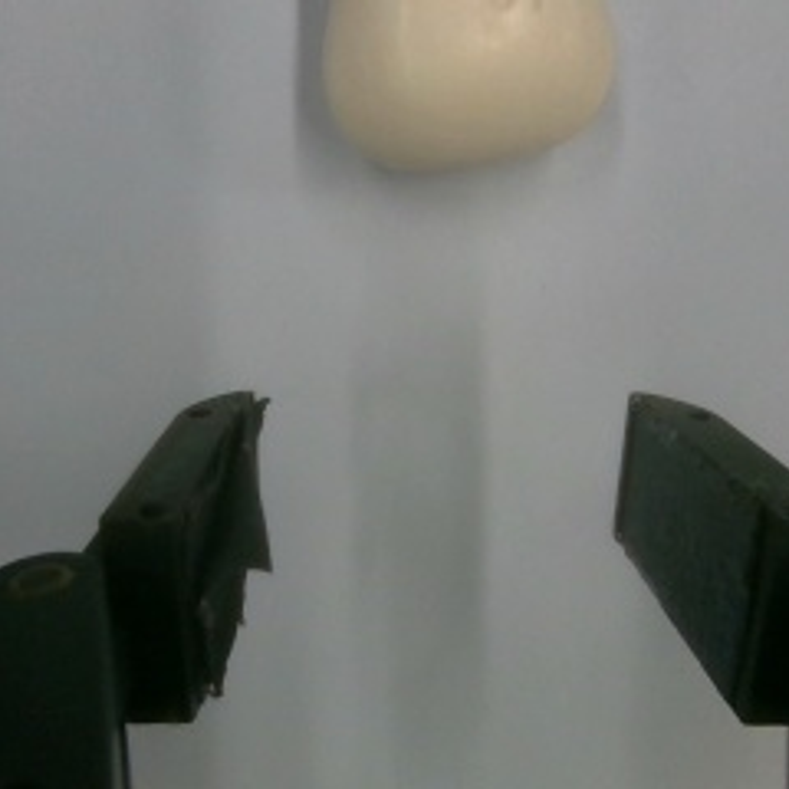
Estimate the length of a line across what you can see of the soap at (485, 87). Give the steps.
Real size ≈ 5.1 cm
Opposite edges: (323, 87), (609, 87)
Apparent size = 609 - 323 = 286 px
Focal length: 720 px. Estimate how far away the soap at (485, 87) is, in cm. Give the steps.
Depth = focal length × real size / apparent size = 720 × 5.1 / 286 = 12.8 cm
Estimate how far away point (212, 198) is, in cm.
14.1
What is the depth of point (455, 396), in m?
0.148
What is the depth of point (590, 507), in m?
0.154
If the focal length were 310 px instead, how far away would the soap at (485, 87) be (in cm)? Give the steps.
Depth = focal length × real size / apparent size = 310 × 5.1 / 286 = 5.5 cm
